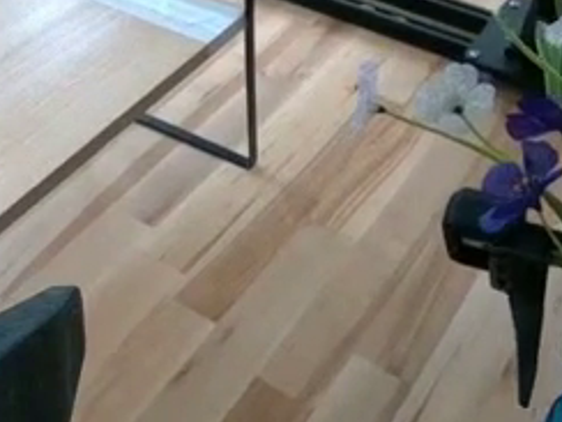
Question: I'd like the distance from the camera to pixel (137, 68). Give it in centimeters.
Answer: Looks like 46.1 cm.

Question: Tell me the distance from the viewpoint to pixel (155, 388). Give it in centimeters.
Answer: I'd say 47.6 cm.

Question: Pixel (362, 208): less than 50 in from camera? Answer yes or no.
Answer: Yes.

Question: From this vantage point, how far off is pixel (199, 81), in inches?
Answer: About 27.4 in.

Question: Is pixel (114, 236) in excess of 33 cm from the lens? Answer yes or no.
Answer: Yes.

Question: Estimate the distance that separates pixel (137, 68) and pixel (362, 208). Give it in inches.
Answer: Close to 8.6 in.

